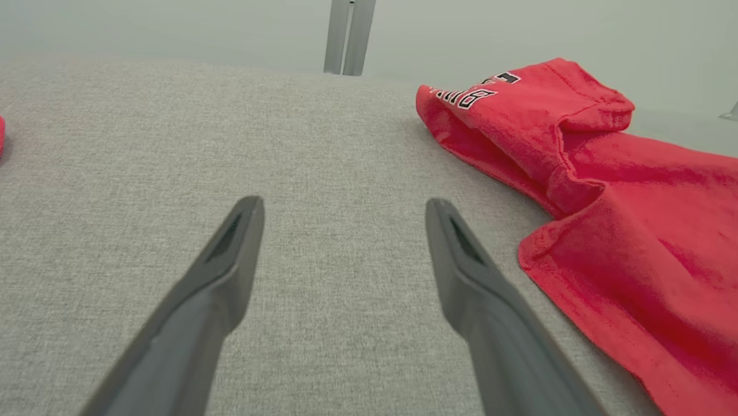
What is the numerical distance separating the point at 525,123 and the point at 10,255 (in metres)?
0.299

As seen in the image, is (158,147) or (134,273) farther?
(158,147)

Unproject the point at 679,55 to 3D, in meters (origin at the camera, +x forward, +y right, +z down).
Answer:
(0.904, 0.677, -0.332)

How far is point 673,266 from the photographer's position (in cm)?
21.7

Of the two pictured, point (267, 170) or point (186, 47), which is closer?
point (267, 170)

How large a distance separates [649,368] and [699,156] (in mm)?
157

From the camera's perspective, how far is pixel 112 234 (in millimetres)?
202

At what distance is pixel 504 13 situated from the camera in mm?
760

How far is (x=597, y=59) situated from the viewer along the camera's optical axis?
866 mm

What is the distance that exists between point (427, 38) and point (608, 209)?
2.083ft

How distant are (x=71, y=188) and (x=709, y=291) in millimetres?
358

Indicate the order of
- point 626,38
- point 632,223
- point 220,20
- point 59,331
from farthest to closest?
1. point 626,38
2. point 220,20
3. point 632,223
4. point 59,331

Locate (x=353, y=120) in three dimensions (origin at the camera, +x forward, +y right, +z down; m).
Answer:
(0.339, -0.013, -0.074)

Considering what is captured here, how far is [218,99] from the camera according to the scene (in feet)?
1.079

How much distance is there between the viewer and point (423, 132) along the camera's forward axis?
34.2cm

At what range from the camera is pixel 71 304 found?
17.2 centimetres

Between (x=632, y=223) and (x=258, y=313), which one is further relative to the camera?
(x=632, y=223)

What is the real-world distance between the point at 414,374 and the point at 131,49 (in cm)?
72.9

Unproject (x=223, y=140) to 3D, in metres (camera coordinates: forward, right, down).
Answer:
(0.281, -0.105, -0.049)

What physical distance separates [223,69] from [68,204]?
0.763ft

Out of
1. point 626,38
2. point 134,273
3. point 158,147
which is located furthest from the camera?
point 626,38

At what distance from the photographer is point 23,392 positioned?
0.144 meters

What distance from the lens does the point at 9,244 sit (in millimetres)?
185
